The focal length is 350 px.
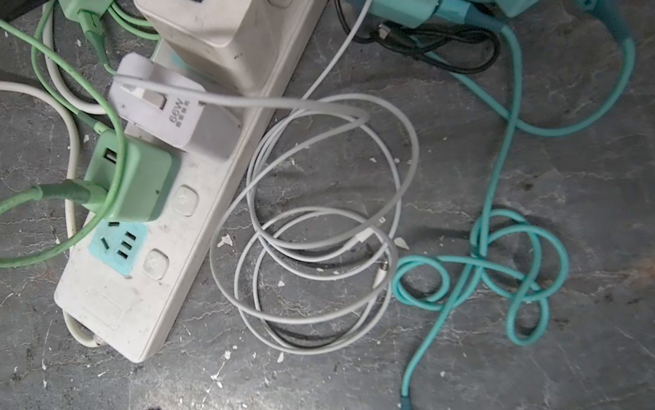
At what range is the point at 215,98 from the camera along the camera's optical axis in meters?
0.15

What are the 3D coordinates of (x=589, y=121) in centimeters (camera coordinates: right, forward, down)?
(12.6, 21.4, -3.8)

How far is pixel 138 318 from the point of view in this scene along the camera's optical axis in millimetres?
200

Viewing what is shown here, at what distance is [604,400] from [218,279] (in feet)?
0.73

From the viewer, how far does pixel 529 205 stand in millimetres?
227

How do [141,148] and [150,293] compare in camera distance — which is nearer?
[141,148]

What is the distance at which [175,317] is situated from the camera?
223 millimetres

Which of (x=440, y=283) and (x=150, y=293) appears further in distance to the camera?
(x=440, y=283)

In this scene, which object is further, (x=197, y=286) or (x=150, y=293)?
(x=197, y=286)

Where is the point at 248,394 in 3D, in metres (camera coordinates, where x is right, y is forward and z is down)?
(-0.053, 0.226, 0.119)

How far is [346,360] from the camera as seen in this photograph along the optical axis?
0.740ft

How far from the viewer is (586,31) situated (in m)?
0.23

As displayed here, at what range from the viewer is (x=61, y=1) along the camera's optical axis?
21.0 centimetres

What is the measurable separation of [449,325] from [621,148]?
0.403ft

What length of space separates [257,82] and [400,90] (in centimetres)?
9.0

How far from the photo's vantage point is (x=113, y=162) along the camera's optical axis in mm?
160

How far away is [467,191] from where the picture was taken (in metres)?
0.23

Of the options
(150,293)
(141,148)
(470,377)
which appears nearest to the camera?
(141,148)

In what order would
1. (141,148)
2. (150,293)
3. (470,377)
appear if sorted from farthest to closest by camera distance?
(470,377)
(150,293)
(141,148)

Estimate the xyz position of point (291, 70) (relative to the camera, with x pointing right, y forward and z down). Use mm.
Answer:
(-25, 226, -78)

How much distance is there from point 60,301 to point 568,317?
305 mm

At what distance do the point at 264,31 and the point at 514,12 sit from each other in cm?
12.8
